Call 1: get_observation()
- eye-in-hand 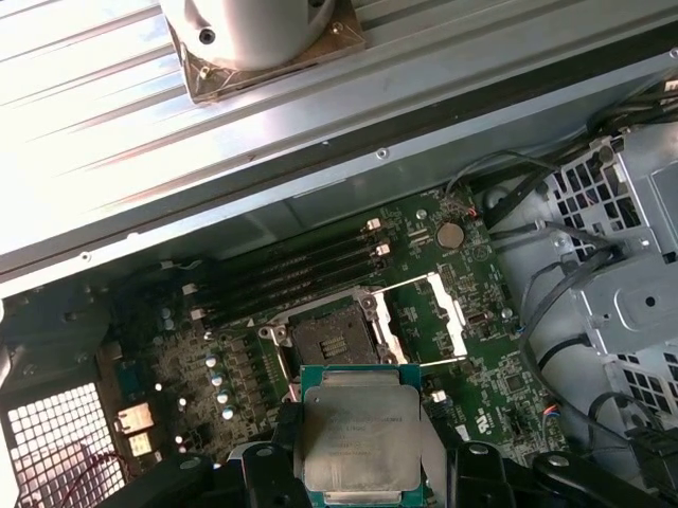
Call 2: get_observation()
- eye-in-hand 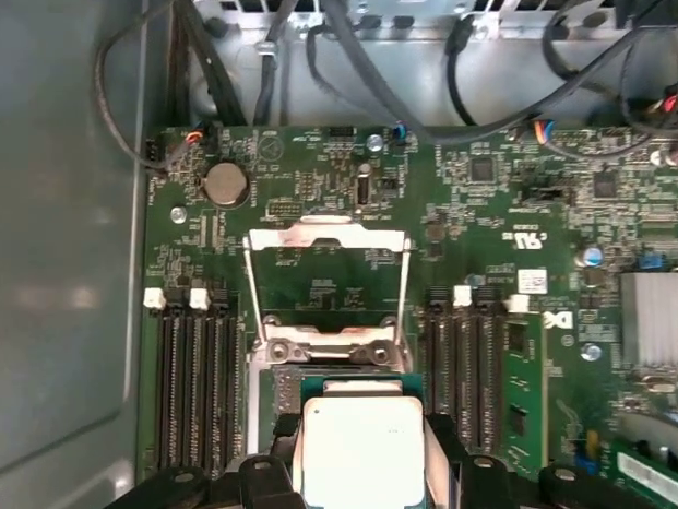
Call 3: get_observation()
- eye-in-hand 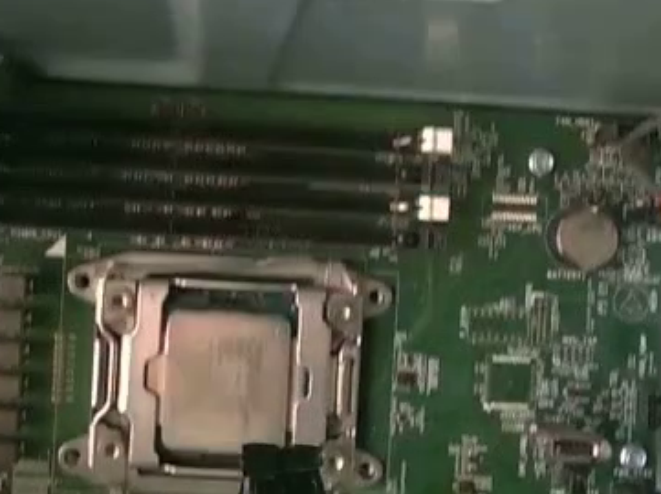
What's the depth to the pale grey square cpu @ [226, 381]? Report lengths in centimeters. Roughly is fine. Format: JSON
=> {"result_cm": 22}
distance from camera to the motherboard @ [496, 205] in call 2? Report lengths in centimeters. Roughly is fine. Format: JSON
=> {"result_cm": 21}
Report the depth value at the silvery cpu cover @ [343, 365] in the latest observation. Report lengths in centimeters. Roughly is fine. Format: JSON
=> {"result_cm": 23}
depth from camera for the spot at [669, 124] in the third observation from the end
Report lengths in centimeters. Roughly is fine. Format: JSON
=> {"result_cm": 25}
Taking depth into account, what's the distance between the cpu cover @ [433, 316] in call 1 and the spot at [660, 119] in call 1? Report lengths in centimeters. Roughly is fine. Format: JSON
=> {"result_cm": 19}
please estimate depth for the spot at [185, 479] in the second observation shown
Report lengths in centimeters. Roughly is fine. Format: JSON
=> {"result_cm": 10}
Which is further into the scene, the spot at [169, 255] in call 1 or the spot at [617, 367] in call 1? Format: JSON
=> {"result": "spot at [617, 367] in call 1"}
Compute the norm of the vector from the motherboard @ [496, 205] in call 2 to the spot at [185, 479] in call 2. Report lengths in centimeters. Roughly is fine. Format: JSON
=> {"result_cm": 17}
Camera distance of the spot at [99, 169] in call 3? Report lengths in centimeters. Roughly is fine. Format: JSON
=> {"result_cm": 22}
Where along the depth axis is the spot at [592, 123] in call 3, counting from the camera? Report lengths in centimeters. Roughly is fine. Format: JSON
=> {"result_cm": 25}
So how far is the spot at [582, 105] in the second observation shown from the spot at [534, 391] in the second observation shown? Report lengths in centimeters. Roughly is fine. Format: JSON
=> {"result_cm": 15}
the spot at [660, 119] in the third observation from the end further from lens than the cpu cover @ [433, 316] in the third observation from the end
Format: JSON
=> {"result": false}
